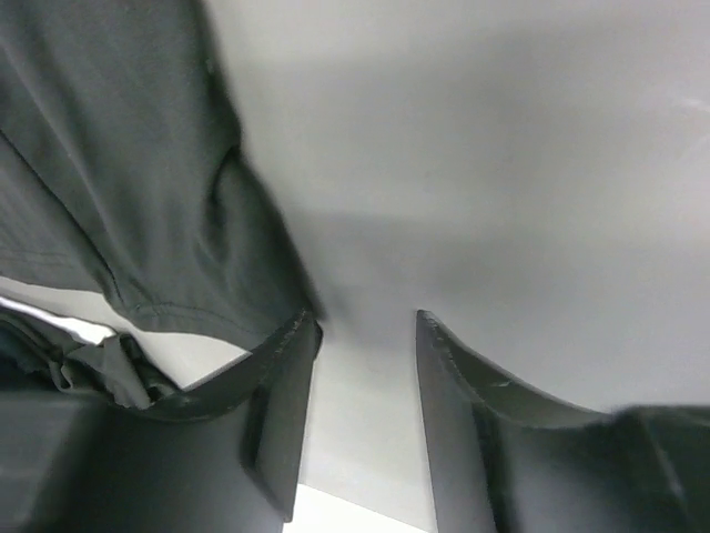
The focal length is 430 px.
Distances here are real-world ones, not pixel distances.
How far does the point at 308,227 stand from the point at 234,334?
0.251 ft

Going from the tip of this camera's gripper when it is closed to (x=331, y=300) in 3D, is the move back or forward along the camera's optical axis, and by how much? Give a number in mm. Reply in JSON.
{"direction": "forward", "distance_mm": 26}

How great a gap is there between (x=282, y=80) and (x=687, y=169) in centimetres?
10.2

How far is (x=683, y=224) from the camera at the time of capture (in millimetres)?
102

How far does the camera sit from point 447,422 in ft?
0.27

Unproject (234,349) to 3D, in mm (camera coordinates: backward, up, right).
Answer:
(-240, -45, -70)

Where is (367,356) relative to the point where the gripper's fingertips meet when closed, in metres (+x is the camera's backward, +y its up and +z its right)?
(-0.041, -0.020, 0.002)

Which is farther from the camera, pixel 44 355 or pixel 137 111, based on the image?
pixel 44 355

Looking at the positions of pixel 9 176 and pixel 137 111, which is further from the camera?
pixel 9 176

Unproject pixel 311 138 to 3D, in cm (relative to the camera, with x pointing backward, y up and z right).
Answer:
(-12.9, 3.8, -1.5)

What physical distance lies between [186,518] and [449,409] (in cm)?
4.8

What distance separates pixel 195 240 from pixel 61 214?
0.325 ft

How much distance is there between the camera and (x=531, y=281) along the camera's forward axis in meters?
0.13

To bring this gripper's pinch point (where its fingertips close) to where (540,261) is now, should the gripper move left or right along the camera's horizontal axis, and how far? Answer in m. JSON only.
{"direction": "right", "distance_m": 0.051}

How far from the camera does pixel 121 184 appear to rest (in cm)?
18.1

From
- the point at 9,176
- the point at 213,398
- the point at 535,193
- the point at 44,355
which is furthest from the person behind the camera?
the point at 44,355

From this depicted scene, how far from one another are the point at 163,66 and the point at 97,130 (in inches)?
2.03

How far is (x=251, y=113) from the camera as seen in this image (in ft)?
0.43

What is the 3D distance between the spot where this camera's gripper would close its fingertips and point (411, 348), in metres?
0.03

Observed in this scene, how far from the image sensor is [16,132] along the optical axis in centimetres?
19.2

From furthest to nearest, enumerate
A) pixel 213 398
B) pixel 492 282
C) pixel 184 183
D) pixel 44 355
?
pixel 44 355, pixel 184 183, pixel 492 282, pixel 213 398

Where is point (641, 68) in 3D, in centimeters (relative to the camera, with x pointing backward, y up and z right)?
(-8.6, 4.0, 5.7)

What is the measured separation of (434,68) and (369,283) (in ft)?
0.26

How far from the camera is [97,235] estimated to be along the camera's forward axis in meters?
0.22

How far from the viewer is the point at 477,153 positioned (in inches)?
4.38

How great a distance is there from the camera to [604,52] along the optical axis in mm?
87

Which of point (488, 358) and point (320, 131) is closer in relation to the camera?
point (320, 131)
